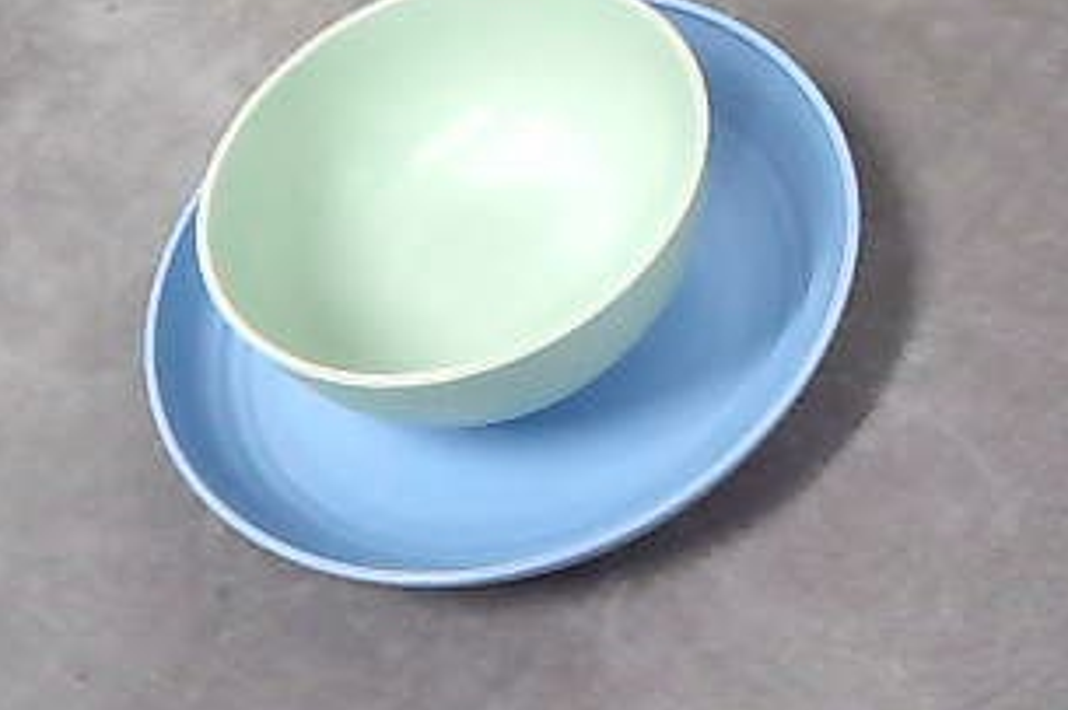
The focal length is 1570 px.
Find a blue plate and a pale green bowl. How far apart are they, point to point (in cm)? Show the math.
Blue plate: at (365, 498), depth ~ 41.8 cm
Pale green bowl: at (442, 218), depth ~ 45.2 cm
Gap across the image ~ 8.3 cm
Depth gap = 45.2 - 41.8 = 3.4 cm
Total distance = sqrt(gap across the image**2 + depth gap**2) = sqrt(8.3**2 + 3.4**2) = 9.0 cm
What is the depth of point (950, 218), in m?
0.415
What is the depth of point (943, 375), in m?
0.392
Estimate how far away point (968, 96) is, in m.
0.434
